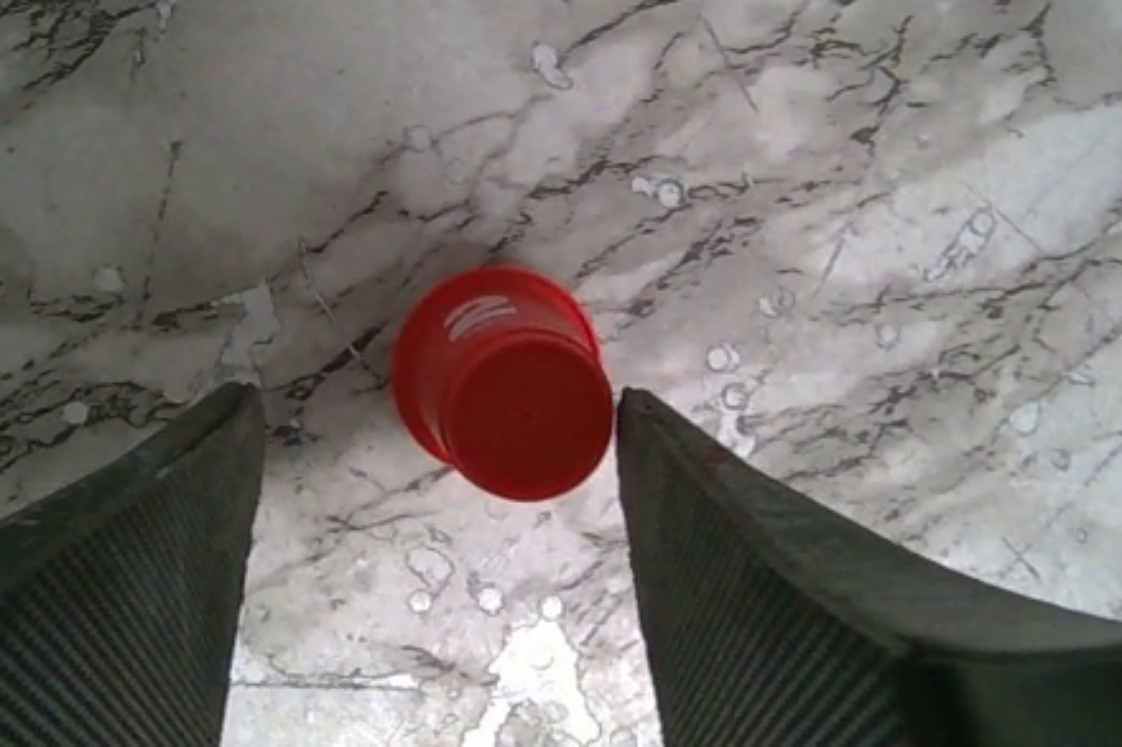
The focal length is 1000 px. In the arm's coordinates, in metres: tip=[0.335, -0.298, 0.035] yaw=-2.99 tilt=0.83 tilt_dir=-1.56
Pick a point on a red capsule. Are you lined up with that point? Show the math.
Red capsule: at (501, 383)
Where the gripper would land, going straight down: (402, 401)
Gap right in the image ≈ 0.012 m
Gap up in the image ≈ 0.004 m
Image right, in the arm's axes = (cos(yaw), sin(yaw)) = (cos(-2.99), sin(-2.99)) = (-0.989, -0.151)
Image up, in the arm's axes = (-sin(yaw), cos(yaw)) = (0.151, -0.989)
Move = gap right × image right + gap up × image up = 0.012 × (-0.989, -0.151) + 0.004 × (0.151, -0.989) = (-0.011, -0.006) m
Target = tip + move = (0.335, -0.298) + (-0.011, -0.006) = (0.324, -0.304) m
Length of the move = √((-0.011)² + (-0.006)²) = 0.013 m
Lined up (within 0.02 m)? 0.013 < 0.02, so yes
